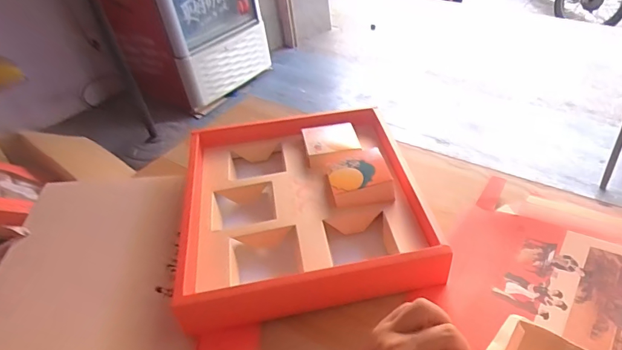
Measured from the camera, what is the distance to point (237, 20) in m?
2.606

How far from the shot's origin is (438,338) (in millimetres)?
337

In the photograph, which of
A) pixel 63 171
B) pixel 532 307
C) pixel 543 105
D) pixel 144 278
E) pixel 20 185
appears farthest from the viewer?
pixel 543 105

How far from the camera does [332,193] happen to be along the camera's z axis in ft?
2.015

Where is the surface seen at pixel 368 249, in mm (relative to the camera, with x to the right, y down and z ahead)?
(84, 107, 611)

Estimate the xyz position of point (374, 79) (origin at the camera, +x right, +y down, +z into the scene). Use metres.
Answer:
(0.410, -0.598, 2.736)

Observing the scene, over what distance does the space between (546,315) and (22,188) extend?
1.479 metres

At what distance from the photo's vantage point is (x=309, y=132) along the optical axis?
758 millimetres

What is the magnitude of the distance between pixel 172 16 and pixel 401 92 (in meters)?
1.249

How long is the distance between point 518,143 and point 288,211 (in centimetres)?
178.3

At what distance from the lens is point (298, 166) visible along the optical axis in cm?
70.7

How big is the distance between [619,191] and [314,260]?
167.6 centimetres

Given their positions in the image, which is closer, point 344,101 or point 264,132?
point 264,132

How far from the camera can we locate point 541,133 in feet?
6.839

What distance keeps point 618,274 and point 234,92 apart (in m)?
2.438

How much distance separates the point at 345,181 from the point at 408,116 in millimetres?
1725

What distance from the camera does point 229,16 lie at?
256.7 centimetres

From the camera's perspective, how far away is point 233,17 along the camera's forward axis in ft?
8.505

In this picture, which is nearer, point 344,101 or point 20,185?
point 20,185

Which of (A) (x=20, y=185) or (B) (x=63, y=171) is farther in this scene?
(B) (x=63, y=171)

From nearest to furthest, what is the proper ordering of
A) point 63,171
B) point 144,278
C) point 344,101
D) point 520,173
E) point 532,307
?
1. point 532,307
2. point 144,278
3. point 63,171
4. point 520,173
5. point 344,101

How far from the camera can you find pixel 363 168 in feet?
2.083

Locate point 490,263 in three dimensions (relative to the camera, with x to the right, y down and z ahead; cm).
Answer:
(24.0, 11.8, 54.7)
